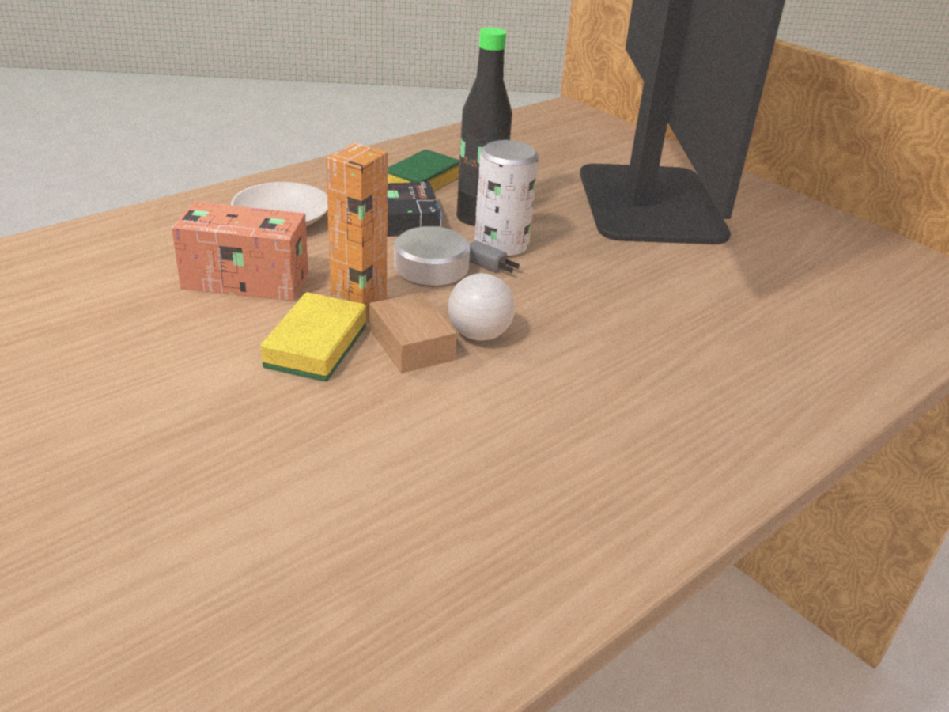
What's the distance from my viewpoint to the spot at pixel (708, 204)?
around 119.8cm

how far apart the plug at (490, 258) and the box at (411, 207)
around 13.3cm

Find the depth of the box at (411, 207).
around 108.8cm

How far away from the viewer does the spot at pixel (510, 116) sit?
around 106.1cm

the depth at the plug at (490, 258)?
around 102.4cm

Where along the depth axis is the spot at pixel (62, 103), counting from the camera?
around 324.2cm

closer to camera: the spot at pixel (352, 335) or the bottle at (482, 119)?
the spot at pixel (352, 335)

